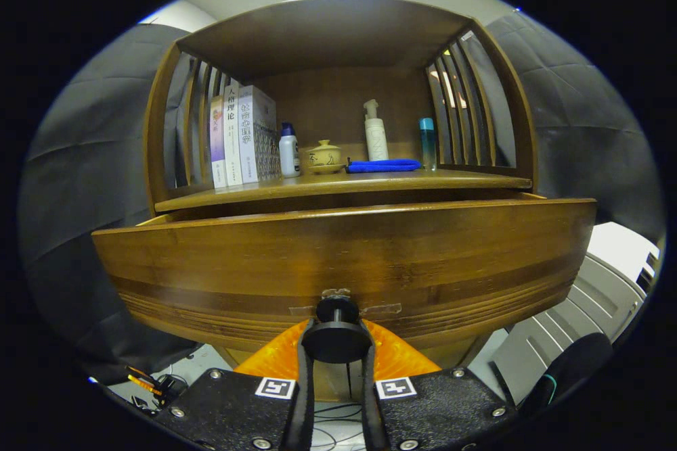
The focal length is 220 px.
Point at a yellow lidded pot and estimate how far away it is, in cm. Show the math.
Position in the image: (323, 156)
Edge pixels: (306, 158), (341, 155)
Size in the image = sqrt((341 - 306)**2 + (158 - 155)**2) = 35 px
Real size ~ 8.6 cm
Distance = focal length * real size / size in the image = 220 * 8.6 / 35 = 54.1 cm
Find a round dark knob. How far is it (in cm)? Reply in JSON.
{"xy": [337, 337], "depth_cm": 10.4}
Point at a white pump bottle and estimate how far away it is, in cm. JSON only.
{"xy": [376, 134], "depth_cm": 51.4}
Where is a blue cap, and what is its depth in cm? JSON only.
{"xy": [287, 129], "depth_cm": 46.8}
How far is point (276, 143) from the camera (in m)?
0.544
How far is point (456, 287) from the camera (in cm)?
13.8
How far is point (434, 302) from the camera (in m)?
0.142
